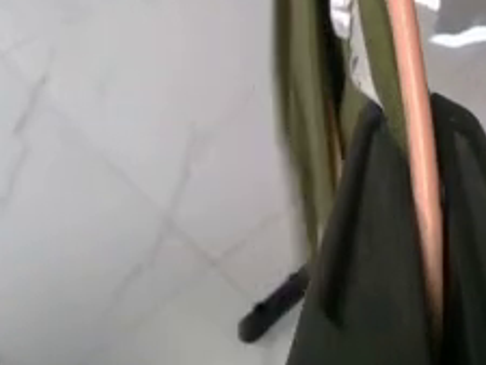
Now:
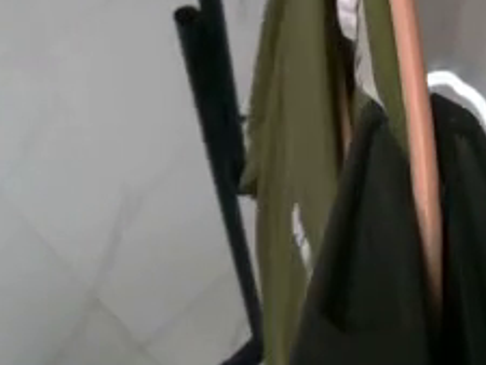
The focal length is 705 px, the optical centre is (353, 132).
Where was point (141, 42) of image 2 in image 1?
[201, 2]
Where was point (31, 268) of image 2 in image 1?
[110, 196]
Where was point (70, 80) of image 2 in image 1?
[137, 35]
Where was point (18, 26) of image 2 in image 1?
out of view
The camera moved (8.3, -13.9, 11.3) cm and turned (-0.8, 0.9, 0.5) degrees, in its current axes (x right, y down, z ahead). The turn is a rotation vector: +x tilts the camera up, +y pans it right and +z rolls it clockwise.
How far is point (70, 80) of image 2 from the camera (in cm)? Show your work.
In image 1: (137, 35)
Lens distortion: small
Corrected for the turn = (137, 35) rotated by (0.8, -0.9, -0.5) degrees = (123, 26)
Shift in y = 26 − 80 = -54 px
Pixels from centre = 26 − 132 = -106 px
Depth = (focal length × move down − pixels from centre × move ahead) / shift = (705 × (-13.9) − (-106) × 11.3) / (-54) = (-9799.5 − (-1197.8)) / (-54) = -8601.7 / (-54) = 159.3 cm
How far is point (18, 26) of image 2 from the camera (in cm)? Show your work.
In image 1: out of view, so can't triangulate
Estimated depth ≈ 167.7 cm
